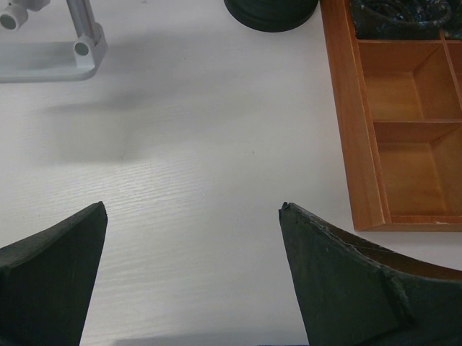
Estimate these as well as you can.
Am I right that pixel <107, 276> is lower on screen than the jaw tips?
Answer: Yes.
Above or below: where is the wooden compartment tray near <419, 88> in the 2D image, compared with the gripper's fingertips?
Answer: In the 2D image, the wooden compartment tray near <419, 88> is above the gripper's fingertips.
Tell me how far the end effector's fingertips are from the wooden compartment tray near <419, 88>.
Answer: 31.1 cm away.
